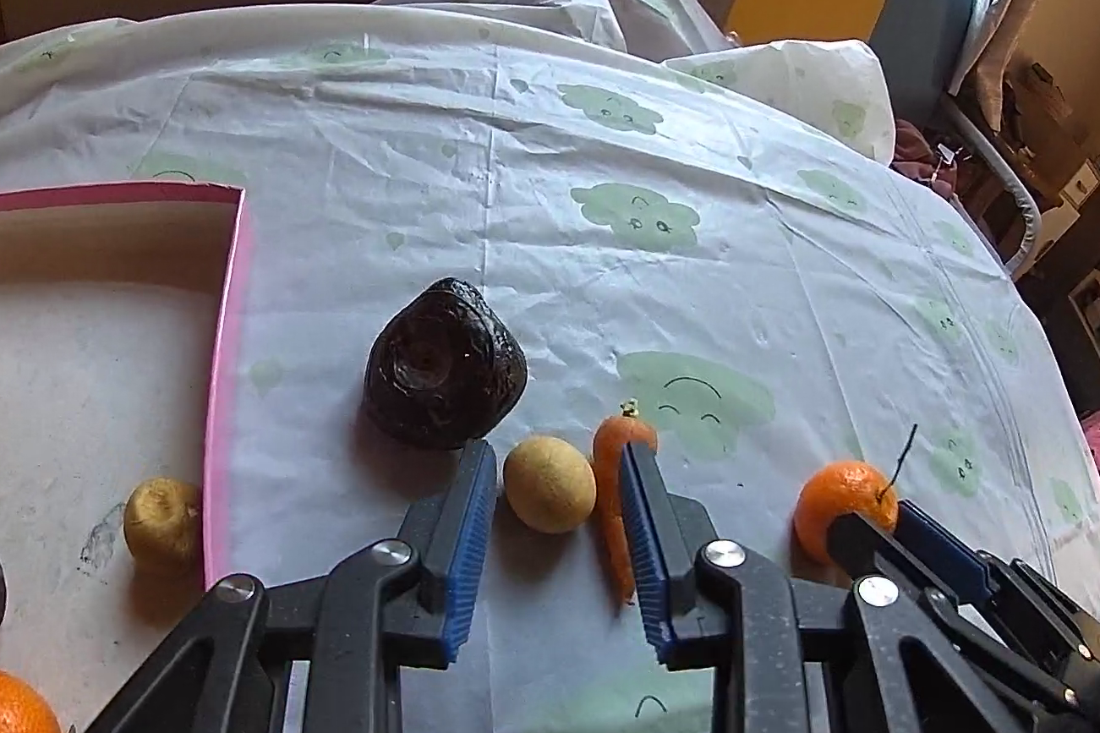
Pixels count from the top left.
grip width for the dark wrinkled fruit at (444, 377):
0.048 m
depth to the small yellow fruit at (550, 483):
0.137 m
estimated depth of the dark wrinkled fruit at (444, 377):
0.141 m
